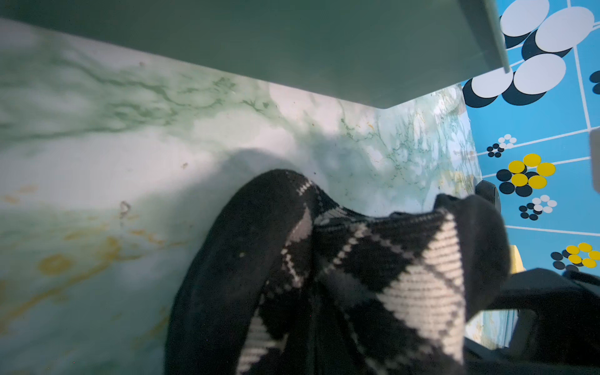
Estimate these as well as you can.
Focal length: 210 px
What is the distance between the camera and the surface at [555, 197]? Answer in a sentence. The depth is 17.8 inches.
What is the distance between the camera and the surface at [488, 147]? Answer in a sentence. The depth is 20.2 inches.
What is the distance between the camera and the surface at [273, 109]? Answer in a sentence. The depth is 4.2 inches.
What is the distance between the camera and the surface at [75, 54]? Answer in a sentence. The depth is 2.4 inches.
